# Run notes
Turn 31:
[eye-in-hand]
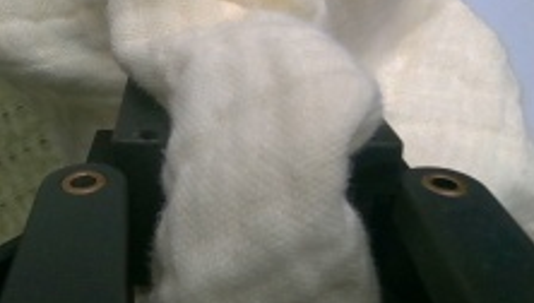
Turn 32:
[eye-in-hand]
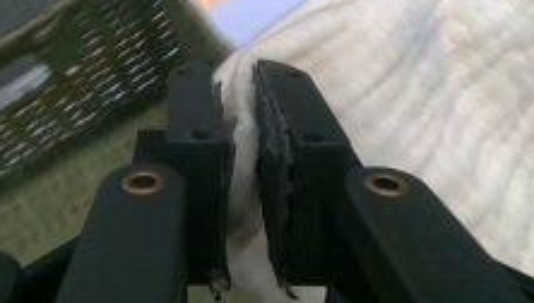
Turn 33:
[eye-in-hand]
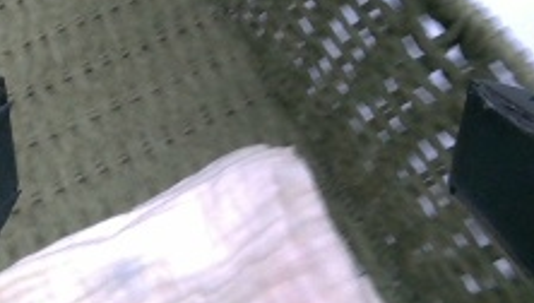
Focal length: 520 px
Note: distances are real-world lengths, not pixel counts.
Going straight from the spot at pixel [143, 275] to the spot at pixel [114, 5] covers 148 millimeters.
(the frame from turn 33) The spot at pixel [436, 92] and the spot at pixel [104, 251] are 118 millimeters apart.
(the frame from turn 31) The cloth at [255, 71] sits 81 millimeters from the camera.
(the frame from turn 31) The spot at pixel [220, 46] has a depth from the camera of 85 millimeters.
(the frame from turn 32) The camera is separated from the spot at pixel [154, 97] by 386 millimeters.
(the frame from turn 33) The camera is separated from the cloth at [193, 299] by 179 millimeters.
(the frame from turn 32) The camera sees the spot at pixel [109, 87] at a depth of 362 millimeters.
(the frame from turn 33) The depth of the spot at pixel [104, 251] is 176 millimeters.
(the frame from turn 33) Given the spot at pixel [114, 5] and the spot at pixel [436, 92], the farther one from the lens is the spot at pixel [114, 5].
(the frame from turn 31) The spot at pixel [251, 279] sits 71 millimeters from the camera.
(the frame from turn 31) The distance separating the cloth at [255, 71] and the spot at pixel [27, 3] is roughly 65 millimeters.
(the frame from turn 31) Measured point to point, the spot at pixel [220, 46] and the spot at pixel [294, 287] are 40 millimeters apart.
